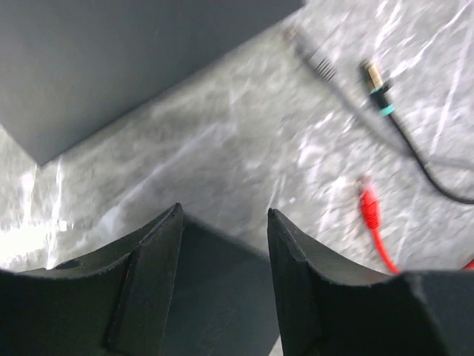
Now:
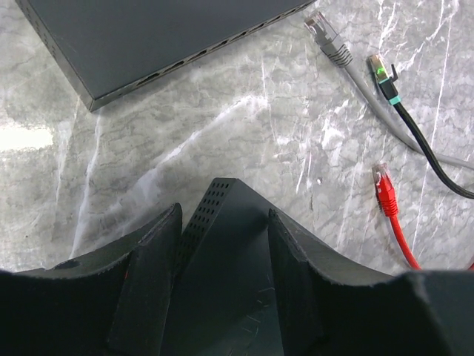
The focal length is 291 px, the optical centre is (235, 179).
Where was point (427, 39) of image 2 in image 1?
[443, 27]
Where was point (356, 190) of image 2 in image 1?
[335, 204]
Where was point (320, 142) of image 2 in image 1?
[296, 160]
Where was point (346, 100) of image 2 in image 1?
[330, 113]
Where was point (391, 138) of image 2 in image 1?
[382, 147]
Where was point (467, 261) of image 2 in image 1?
[462, 261]
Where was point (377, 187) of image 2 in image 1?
[360, 199]
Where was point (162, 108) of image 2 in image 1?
[122, 148]
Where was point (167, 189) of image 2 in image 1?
[131, 223]
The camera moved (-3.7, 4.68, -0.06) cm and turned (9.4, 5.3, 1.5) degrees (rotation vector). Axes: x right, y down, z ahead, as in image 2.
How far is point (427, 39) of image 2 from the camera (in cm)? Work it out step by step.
Match in image 1: (443, 27)
Lens distortion: small
Without the rotation = (443, 27) rotated by (-9.4, -5.3, -1.5) degrees = (390, 86)
Disparity in y = 86 - 39 = 47 px
Pixels from centre = 86 - 179 = -93 px
Depth = (focal length * move down - pixels from centre * move ahead) / disparity = (291 * 4.68 - (-93) * (-0.06)) / 47 = (1361.88 - 5.58) / 47 = 1356.3 / 47 = 28.9 cm
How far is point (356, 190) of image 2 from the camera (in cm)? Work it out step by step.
Match in image 1: (335, 204)
Lens distortion: small
Without the rotation = (335, 204) rotated by (-9.4, -5.3, -1.5) degrees = (309, 250)
Disparity in y = 250 - 190 = 60 px
Pixels from centre = 250 - 179 = 71 px
Depth = (focal length * move down - pixels from centre * move ahead) / disparity = (291 * 4.68 - 71 * (-0.06)) / 60 = (1361.88 - (-4.26)) / 60 = 1366.14 / 60 = 22.8 cm
